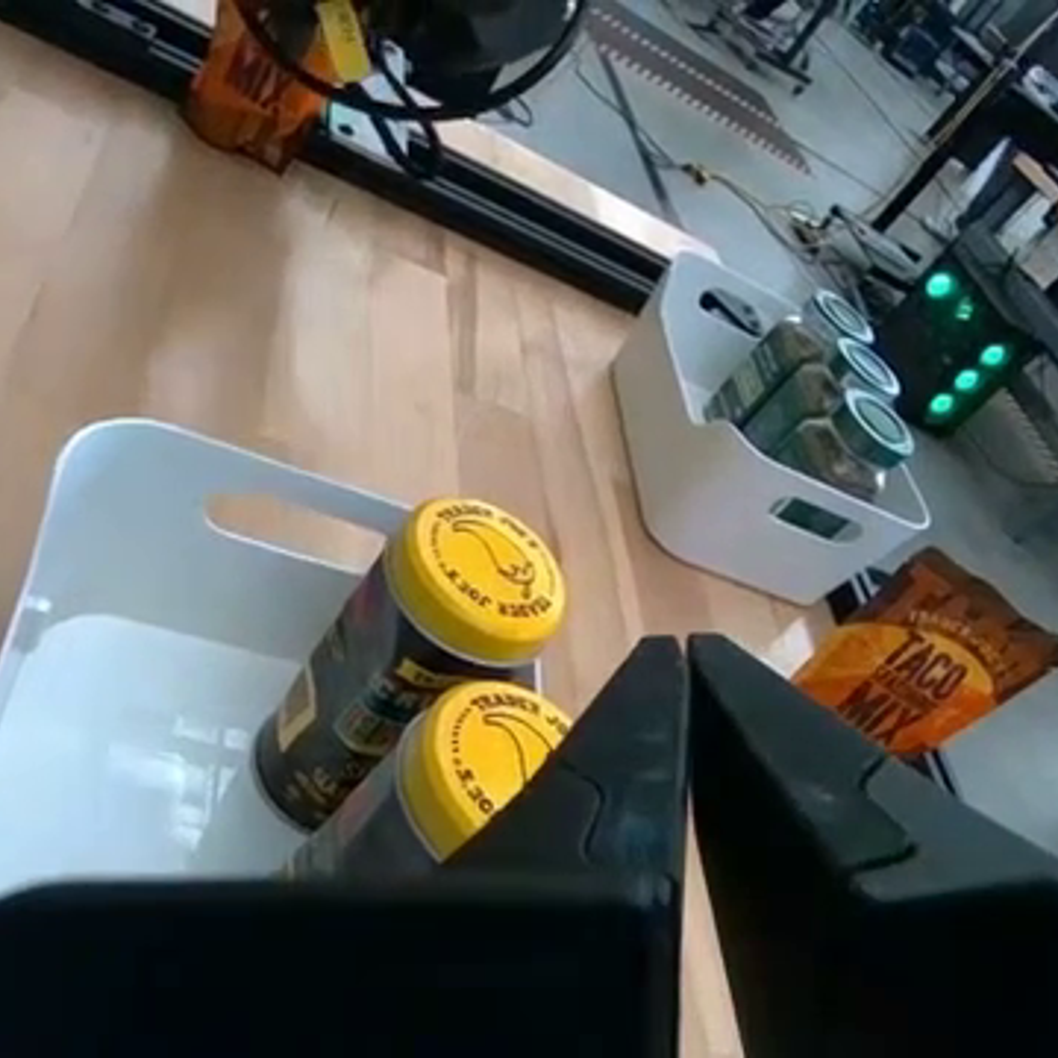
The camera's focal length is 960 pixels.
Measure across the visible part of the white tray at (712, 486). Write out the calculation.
Actual span: about 19.8 cm
Edge pixels: (644, 312), (837, 582)
Span in pixels = sqrt((837 - 644)^2 + (582 - 312)^2) = 332 px
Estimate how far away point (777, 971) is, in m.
0.073
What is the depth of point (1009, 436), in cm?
364.9
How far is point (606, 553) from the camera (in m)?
0.477
